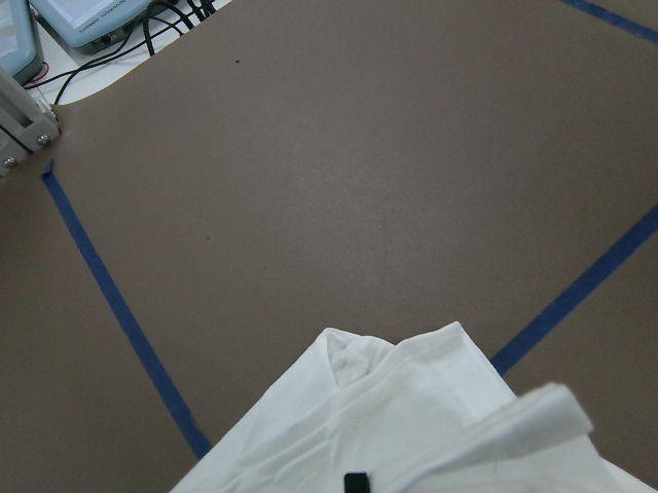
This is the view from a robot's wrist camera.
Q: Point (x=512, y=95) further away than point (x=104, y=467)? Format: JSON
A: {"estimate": true}
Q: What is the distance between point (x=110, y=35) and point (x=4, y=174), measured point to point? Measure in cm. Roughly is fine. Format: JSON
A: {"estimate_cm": 33}
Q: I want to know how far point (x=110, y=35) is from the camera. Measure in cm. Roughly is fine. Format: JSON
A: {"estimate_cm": 65}
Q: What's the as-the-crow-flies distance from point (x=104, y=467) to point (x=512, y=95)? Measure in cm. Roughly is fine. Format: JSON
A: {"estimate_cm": 35}
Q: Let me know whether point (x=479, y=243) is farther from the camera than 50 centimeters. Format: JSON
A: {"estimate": false}
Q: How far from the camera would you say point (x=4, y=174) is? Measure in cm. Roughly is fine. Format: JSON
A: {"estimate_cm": 41}
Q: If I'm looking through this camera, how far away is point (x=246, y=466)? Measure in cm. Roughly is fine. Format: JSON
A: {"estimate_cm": 24}
